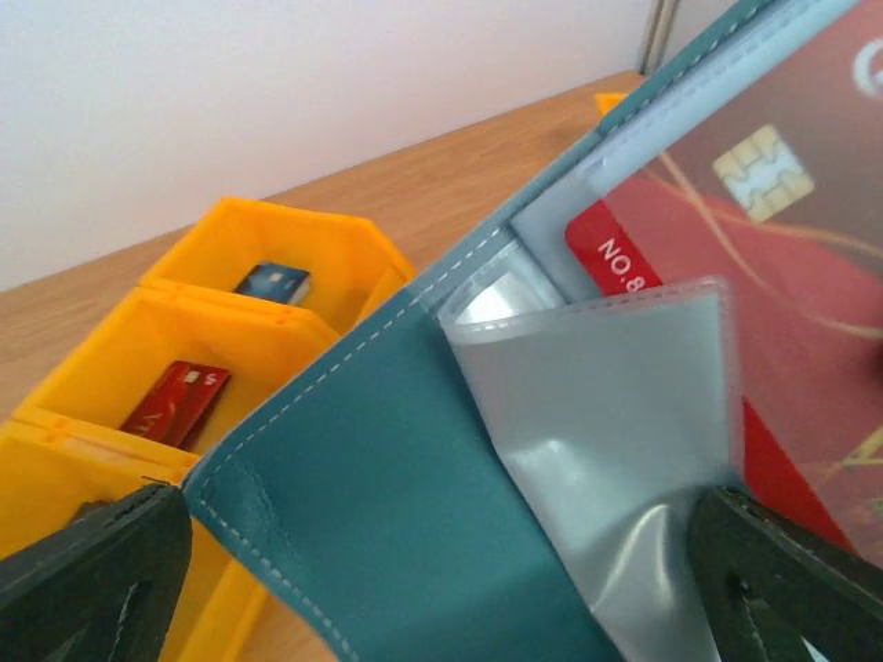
[request] How far is it from the fingertips to the red VIP credit card seen at 173,413? (in cm) No need to be exact.
[reply] 36
